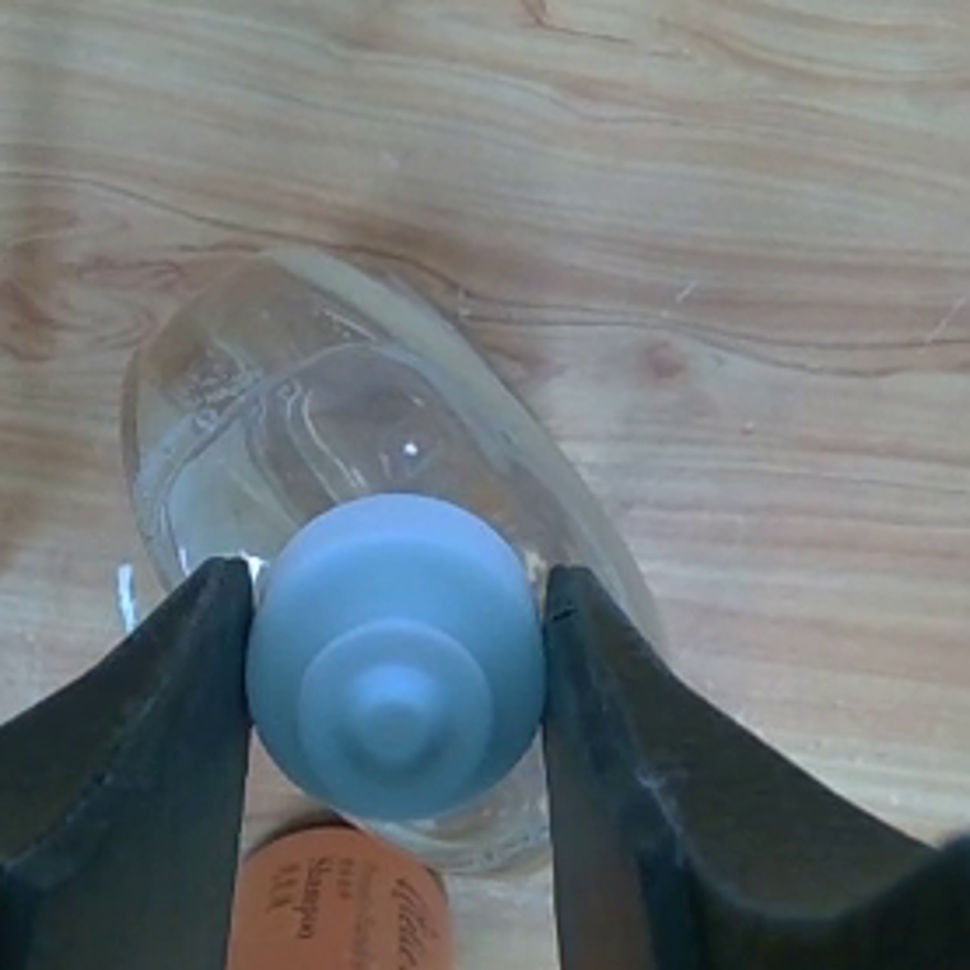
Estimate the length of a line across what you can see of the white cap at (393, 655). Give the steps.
Real span ≈ 3.0 cm
Endpoints: (382, 495), (405, 816)
Apparent span = sqrt((405 - 382)^2 + (816 - 495)^2) = 322 px
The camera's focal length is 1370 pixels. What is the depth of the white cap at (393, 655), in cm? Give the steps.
Distance = focal length * real span / apparent span = 1370 * 3.0 / 322 = 12.8 cm
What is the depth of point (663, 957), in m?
0.063
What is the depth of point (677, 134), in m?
0.303
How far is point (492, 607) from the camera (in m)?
0.128
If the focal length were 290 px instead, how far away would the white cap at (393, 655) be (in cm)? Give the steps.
Distance = focal length * real span / apparent span = 290 * 3.0 / 322 = 2.7 cm
